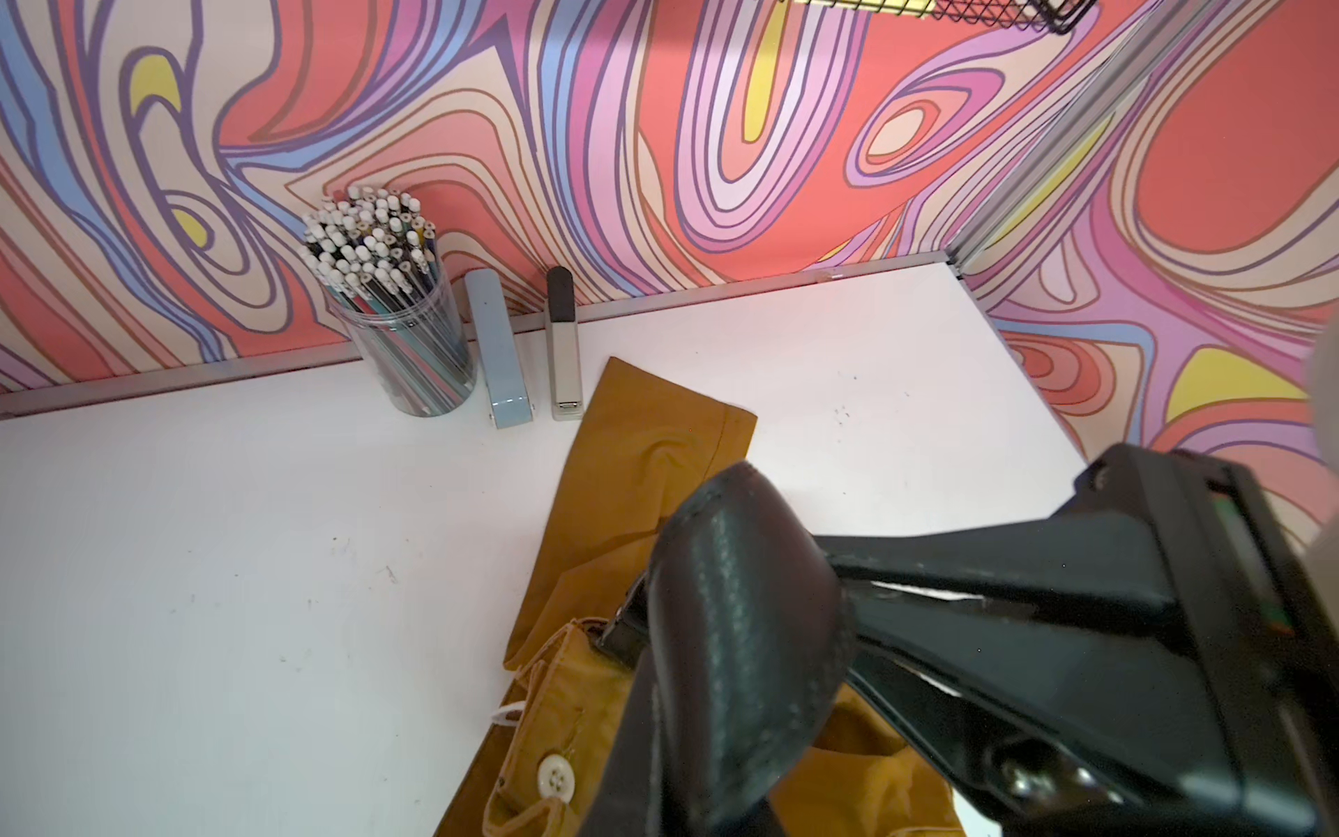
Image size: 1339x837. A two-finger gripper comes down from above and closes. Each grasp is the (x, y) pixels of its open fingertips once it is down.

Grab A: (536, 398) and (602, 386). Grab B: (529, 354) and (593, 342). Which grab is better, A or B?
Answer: B

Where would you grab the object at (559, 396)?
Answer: [[538, 349], [586, 346]]

